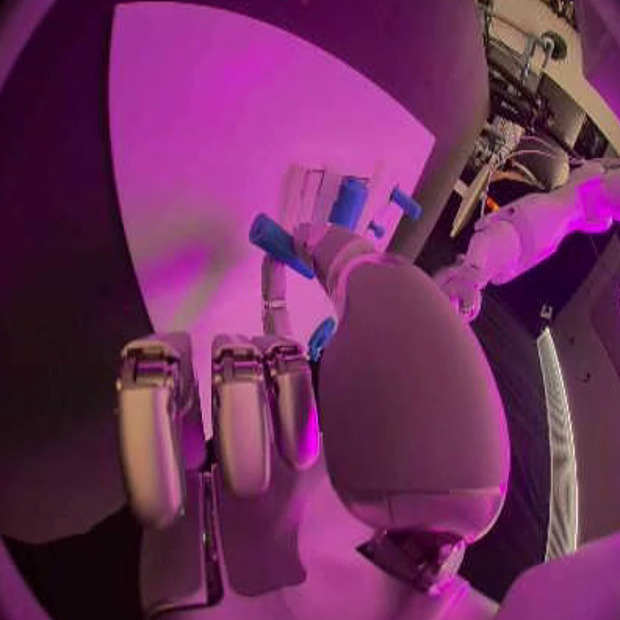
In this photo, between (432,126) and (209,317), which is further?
(432,126)

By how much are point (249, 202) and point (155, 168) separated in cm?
6.5

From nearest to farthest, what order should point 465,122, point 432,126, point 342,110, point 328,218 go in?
1. point 342,110
2. point 328,218
3. point 432,126
4. point 465,122

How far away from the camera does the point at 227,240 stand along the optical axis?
138mm

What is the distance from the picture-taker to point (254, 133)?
10.6 centimetres

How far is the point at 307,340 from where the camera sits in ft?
1.191

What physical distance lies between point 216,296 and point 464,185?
66.13 inches

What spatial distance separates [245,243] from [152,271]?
6.7 cm

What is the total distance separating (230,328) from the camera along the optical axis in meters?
0.191

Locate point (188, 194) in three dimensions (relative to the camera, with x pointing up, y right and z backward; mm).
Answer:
(51, -68, -100)

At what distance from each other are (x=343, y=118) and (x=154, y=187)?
0.139 meters

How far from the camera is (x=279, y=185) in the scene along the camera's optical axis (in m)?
0.142

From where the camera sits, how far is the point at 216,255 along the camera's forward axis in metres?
0.138

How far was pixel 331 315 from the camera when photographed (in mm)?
377

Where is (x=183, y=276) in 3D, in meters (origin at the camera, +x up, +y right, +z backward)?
(0.018, -0.084, -0.126)

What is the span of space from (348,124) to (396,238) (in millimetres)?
302

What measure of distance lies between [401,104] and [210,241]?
8.53 inches

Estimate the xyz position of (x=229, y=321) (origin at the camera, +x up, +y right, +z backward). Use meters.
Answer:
(-0.008, -0.074, -0.186)

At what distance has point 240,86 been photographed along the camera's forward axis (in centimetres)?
8.3

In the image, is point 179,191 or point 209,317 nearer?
point 179,191

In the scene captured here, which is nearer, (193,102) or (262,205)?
(193,102)

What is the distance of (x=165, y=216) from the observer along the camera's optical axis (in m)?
0.096

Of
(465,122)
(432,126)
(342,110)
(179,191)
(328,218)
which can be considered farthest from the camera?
(465,122)
